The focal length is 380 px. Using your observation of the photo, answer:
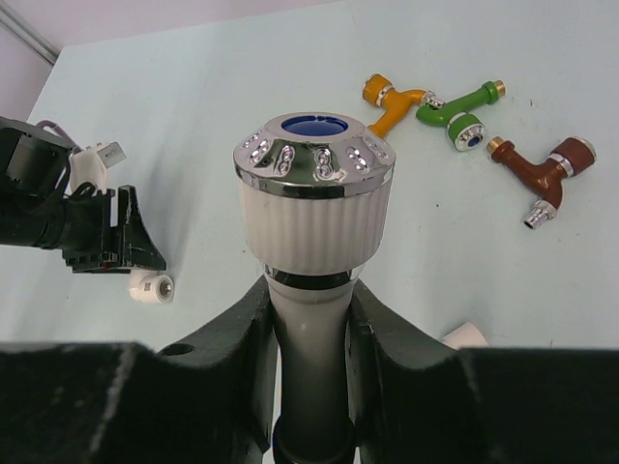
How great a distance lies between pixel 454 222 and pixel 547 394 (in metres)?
0.43

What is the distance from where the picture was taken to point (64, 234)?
40.2cm

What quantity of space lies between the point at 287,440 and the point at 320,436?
1.2 centimetres

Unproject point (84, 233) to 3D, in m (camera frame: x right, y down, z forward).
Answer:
(-0.258, -0.001, 0.421)

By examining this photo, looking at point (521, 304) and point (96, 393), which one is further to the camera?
point (521, 304)

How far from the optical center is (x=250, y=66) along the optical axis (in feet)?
2.08

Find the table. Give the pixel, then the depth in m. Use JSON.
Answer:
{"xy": [194, 87], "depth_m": 0.655}

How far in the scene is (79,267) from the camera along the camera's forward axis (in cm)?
44.2

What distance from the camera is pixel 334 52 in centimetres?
58.8

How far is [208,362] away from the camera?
0.206 ft

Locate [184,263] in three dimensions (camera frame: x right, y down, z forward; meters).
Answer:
(-0.181, 0.040, 0.528)

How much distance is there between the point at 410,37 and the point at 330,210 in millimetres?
563

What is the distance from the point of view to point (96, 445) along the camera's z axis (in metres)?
0.03

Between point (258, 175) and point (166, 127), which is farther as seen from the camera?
point (166, 127)

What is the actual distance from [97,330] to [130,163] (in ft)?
0.90

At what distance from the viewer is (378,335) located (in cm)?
8.3

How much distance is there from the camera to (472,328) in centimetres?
36.7

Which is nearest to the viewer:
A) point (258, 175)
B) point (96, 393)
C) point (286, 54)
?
point (96, 393)
